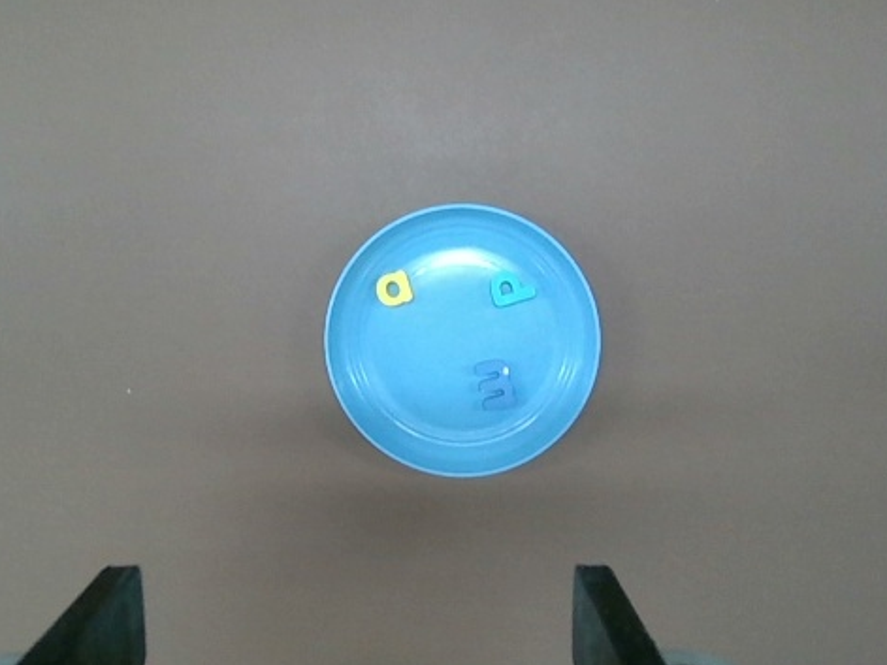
How much is the width of the blue plate? Give it in cm. A rough figure will do. Number only.
20
Distance of the blue plate from the lens? Give it in cm. A rough figure will do. Number only.
55
